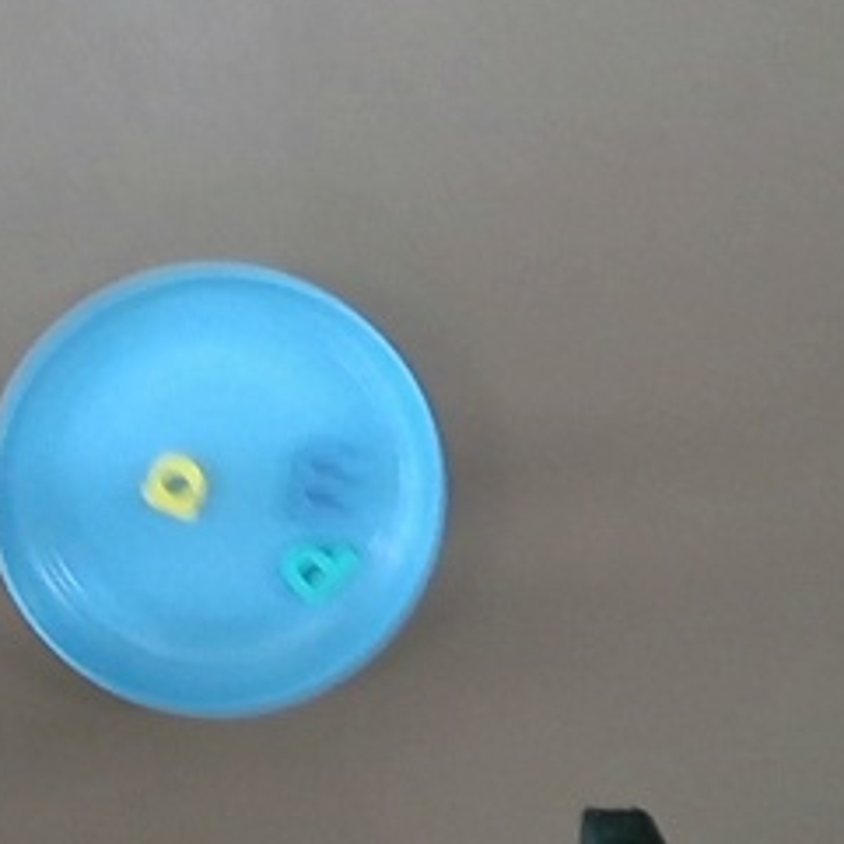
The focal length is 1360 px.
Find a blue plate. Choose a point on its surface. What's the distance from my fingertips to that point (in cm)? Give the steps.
Where the fingertips would meet: pixel (184, 840), depth ≈ 16.4 cm
Blue plate: pixel (215, 460), depth ≈ 60.3 cm
Forward = object depth − fingertip depth = 60.3 − 16.4 = 43.9 cm
Right of the fingertips ≈ -1.4 cm
Down from the fingertips ≈ -0.3 cm
Total distance = √(forward² + right² + down²) = √(43.9² + (-1.4)² + (-0.3)²) = 43.9 cm
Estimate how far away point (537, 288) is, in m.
0.613
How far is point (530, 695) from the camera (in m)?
0.630
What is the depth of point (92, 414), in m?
0.594
